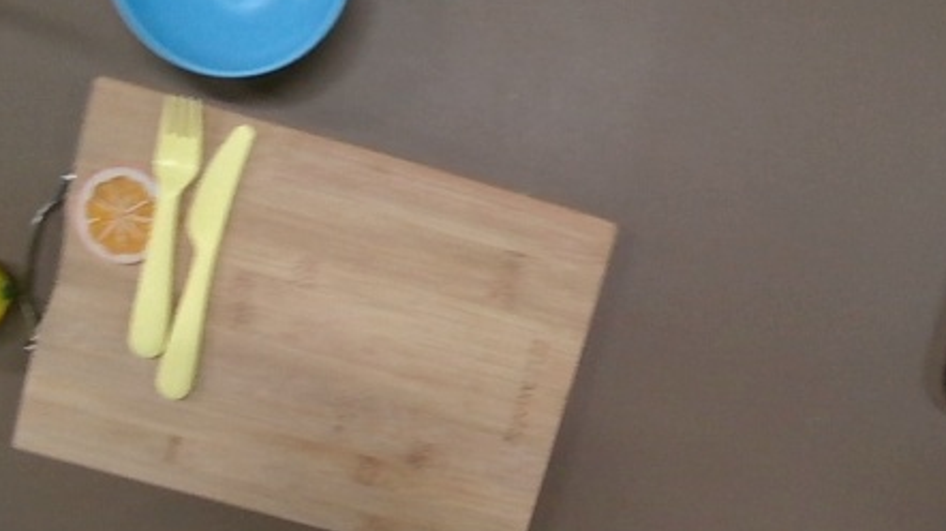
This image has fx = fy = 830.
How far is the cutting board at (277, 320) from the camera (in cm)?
51.2
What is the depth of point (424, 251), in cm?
51.1
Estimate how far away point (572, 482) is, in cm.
54.4
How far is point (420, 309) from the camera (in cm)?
51.5
